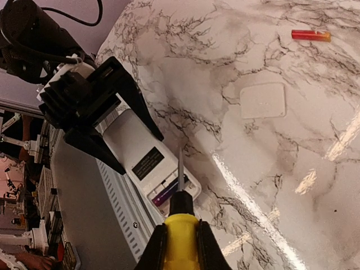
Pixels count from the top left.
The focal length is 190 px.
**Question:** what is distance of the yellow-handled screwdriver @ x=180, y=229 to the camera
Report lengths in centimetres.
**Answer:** 8.2 cm

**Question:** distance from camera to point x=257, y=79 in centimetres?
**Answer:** 19.2 cm

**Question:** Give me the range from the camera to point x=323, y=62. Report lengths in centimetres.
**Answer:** 14.2 cm

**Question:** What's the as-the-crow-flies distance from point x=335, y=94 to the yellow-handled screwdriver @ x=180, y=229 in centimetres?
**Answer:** 17.1 cm

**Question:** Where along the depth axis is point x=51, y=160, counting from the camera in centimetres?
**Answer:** 81.6 cm

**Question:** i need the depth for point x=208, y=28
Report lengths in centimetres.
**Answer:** 25.4 cm

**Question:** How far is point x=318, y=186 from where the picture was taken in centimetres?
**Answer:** 13.3 cm

